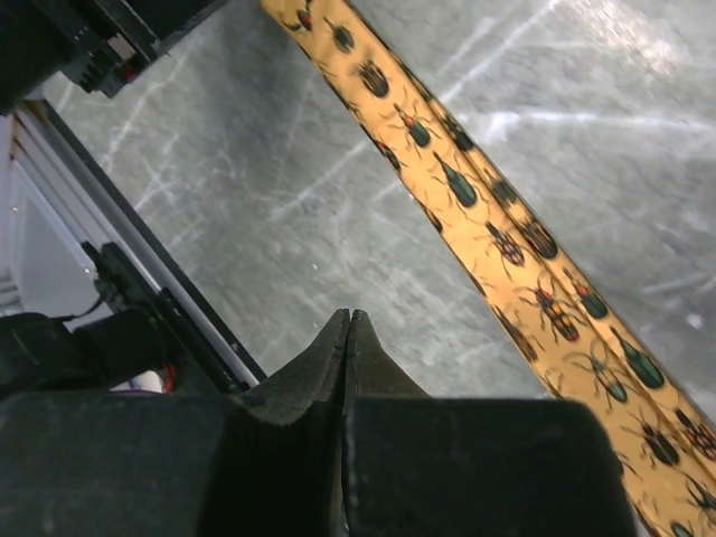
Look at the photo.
<question>distance camera the spot at pixel [405, 65]
In inches, please.</question>
<answer>8.9</answer>
<question>distance camera the spot at pixel [332, 515]
In inches, please.</question>
<answer>3.1</answer>
<question>distance camera the spot at pixel [100, 270]
In inches, please.</question>
<answer>17.1</answer>
